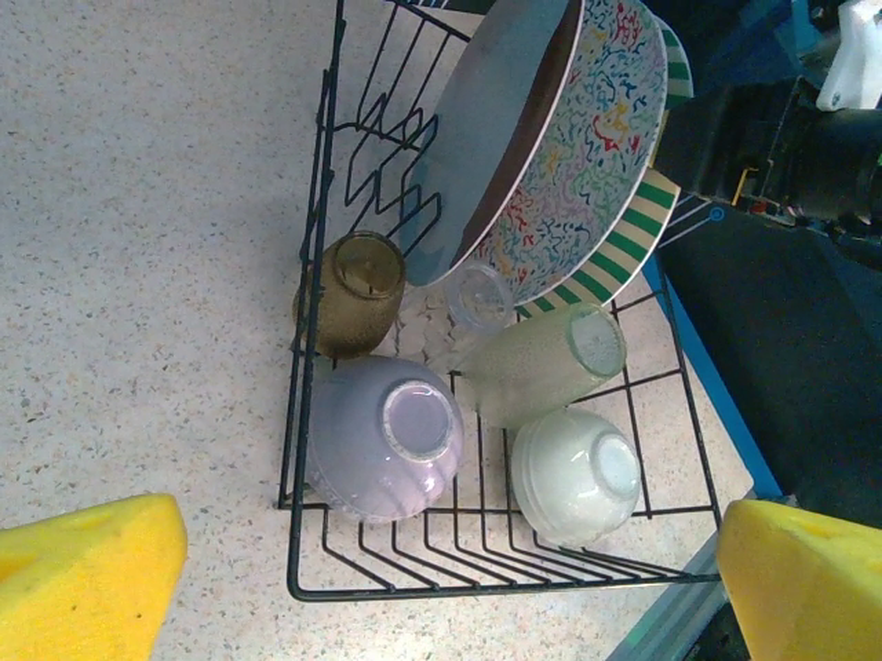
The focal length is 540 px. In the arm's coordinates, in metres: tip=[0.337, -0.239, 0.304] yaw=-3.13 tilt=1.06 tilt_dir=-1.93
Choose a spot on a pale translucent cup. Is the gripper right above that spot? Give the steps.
Pale translucent cup: at (538, 365)
Going straight down, the gripper lands at: (178, 578)
Error right in the image ≈ 0.198 m
Error up in the image ≈ 0.147 m
Image right, in the arm's axes = (cos(yaw), sin(yaw)) = (cos(-3.13), sin(-3.13)) = (-1.000, -0.012)
Image up, in the arm's axes = (-sin(yaw), cos(yaw)) = (0.012, -1.000)
Move = error right · image right + error up · image up = 0.198 · (-1.000, -0.012) + 0.147 · (0.012, -1.000) = (-0.196, -0.149) m
Target = tip + move = (0.337, -0.239) + (-0.196, -0.149) = (0.141, -0.388) m
Length of the move = √((-0.196)² + (-0.149)²) = 0.246 m
Lined up (within 0.02 m)? 0.246 ≥ 0.02, so no
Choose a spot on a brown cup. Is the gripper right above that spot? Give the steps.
Brown cup: at (352, 292)
Going straight down, the gripper lands at: (178, 578)
Error right in the image ≈ 0.050 m
Error up in the image ≈ 0.160 m
Image right, in the arm's axes = (cos(yaw), sin(yaw)) = (cos(-3.13), sin(-3.13)) = (-1.000, -0.012)
Image up, in the arm's axes = (-sin(yaw), cos(yaw)) = (0.012, -1.000)
Move = error right · image right + error up · image up = 0.050 · (-1.000, -0.012) + 0.160 · (0.012, -1.000) = (-0.048, -0.161) m
Target = tip + move = (0.337, -0.239) + (-0.048, -0.161) = (0.289, -0.400) m
Length of the move = √((-0.048)² + (-0.161)²) = 0.168 m
Lined up (within 0.02 m)? 0.168 ≥ 0.02, so no
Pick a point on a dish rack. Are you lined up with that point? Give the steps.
Dish rack: at (302, 413)
Going straight down, the gripper lands at: (178, 578)
Error right in the image ≈ 0.025 m
Error up in the image ≈ 0.074 m
Image right, in the arm's axes = (cos(yaw), sin(yaw)) = (cos(-3.13), sin(-3.13)) = (-1.000, -0.012)
Image up, in the arm's axes = (-sin(yaw), cos(yaw)) = (0.012, -1.000)
Move = error right · image right + error up · image up = 0.025 · (-1.000, -0.012) + 0.074 · (0.012, -1.000) = (-0.024, -0.074) m
Target = tip + move = (0.337, -0.239) + (-0.024, -0.074) = (0.313, -0.313) m
Length of the move = √((-0.024)² + (-0.074)²) = 0.078 m
Lined up (within 0.02 m)? 0.078 ≥ 0.02, so no
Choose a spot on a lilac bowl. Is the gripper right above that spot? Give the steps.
Lilac bowl: at (379, 438)
Going straight down, the gripper lands at: (178, 578)
Error right in the image ≈ 0.084 m
Error up in the image ≈ 0.079 m
Image right, in the arm's axes = (cos(yaw), sin(yaw)) = (cos(-3.13), sin(-3.13)) = (-1.000, -0.012)
Image up, in the arm's axes = (-sin(yaw), cos(yaw)) = (0.012, -1.000)
Move = error right · image right + error up · image up = 0.084 · (-1.000, -0.012) + 0.079 · (0.012, -1.000) = (-0.083, -0.080) m
Target = tip + move = (0.337, -0.239) + (-0.083, -0.080) = (0.254, -0.319) m
Length of the move = √((-0.083)² + (-0.080)²) = 0.115 m
Lined up (within 0.02 m)? 0.115 ≥ 0.02, so no
